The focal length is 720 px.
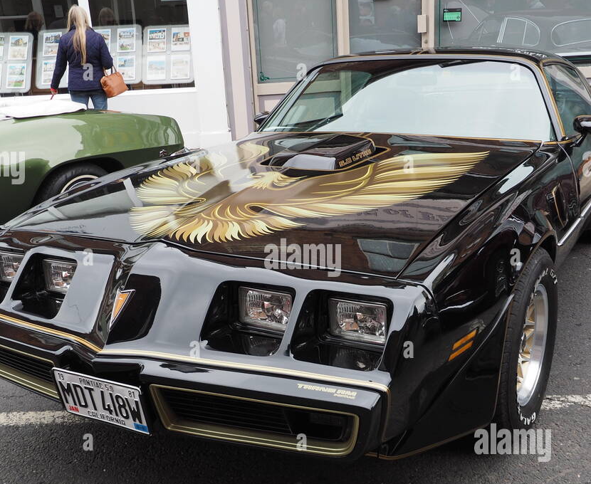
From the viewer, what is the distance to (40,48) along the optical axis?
9954mm

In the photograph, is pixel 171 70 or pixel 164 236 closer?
pixel 164 236

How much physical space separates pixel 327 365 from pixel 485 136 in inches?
74.5

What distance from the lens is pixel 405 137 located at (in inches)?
142

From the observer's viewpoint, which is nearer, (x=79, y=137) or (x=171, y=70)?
(x=79, y=137)

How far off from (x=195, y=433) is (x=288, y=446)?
31 centimetres

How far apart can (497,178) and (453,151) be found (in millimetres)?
411

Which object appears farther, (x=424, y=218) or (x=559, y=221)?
(x=559, y=221)

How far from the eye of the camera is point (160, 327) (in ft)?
7.55

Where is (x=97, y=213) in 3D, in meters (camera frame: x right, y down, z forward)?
(-0.81, -0.12, 2.97)

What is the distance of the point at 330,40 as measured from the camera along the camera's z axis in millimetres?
9452

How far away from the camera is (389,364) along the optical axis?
206cm

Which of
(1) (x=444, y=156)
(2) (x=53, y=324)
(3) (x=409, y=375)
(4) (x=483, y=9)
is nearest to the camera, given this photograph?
(3) (x=409, y=375)

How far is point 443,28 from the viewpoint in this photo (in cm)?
942

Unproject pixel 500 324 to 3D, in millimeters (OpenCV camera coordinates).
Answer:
(702, 284, 2456)

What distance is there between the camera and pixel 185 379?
2.14 metres

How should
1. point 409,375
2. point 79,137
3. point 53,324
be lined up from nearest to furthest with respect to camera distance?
point 409,375
point 53,324
point 79,137

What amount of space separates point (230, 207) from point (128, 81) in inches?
292

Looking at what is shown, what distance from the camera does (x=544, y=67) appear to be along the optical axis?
3984 millimetres

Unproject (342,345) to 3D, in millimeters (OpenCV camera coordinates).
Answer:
(143, 313, 2172)

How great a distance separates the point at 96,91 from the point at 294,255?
19.8 ft

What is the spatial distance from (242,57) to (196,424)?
7582 mm

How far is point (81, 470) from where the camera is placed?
2819 mm
